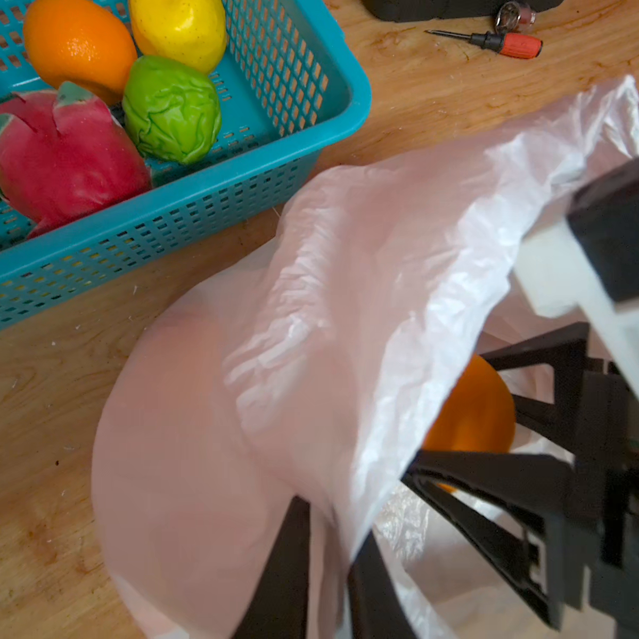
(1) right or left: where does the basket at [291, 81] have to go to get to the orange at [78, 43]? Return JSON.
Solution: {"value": "left"}
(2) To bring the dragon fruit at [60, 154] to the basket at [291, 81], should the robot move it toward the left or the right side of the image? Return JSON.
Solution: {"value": "right"}
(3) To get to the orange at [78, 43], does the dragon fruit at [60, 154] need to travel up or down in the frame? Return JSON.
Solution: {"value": "up"}
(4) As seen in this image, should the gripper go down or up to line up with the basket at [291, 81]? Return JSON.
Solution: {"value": "up"}
